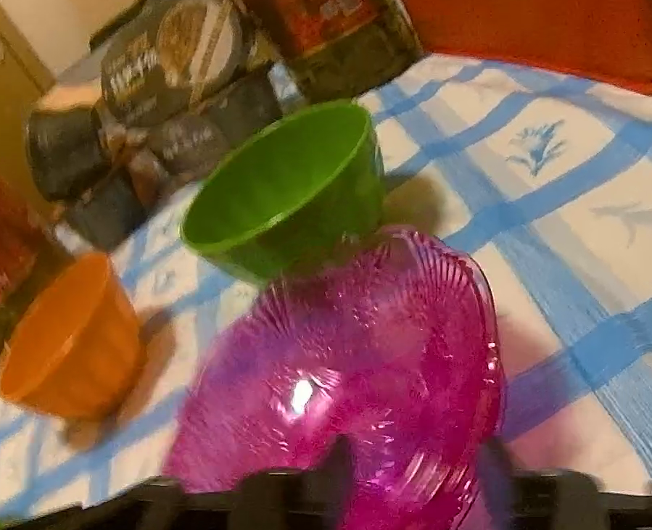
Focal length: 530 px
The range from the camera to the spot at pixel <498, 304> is 10.7 inches.
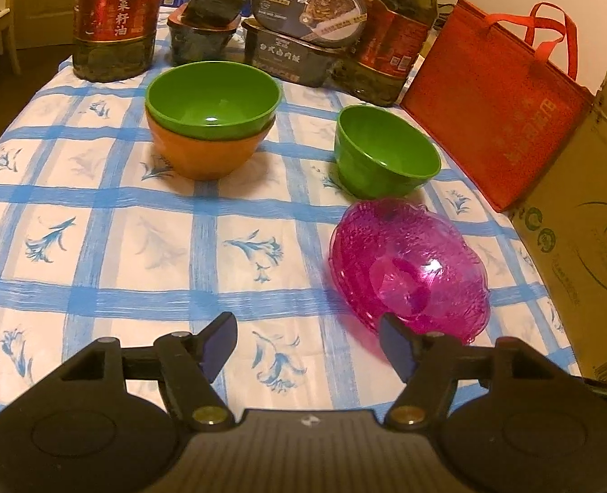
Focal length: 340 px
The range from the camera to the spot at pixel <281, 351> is 10.8 inches.
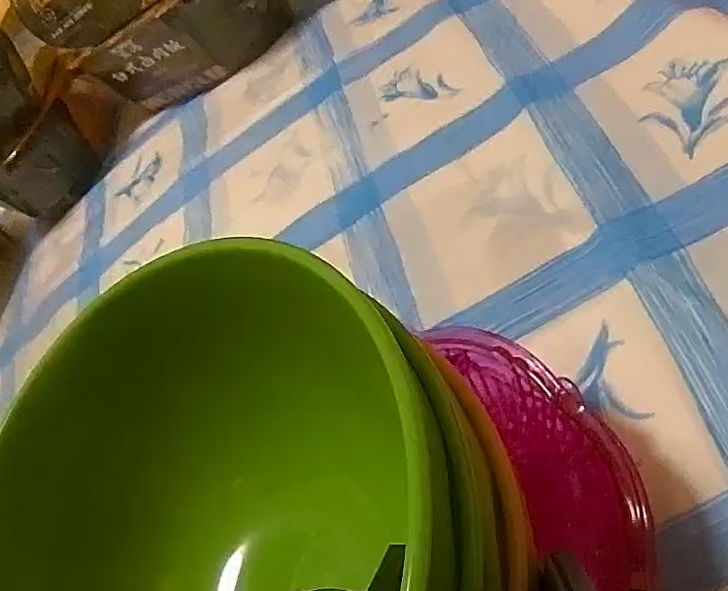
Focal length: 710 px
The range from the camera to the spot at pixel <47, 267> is 23.0 inches.
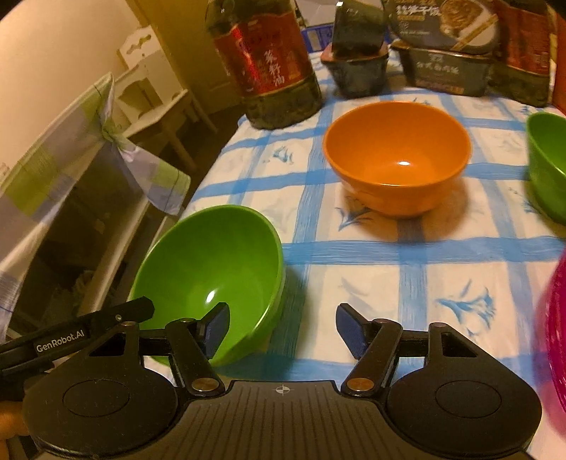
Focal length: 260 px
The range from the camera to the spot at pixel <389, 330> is 3.3 inches.
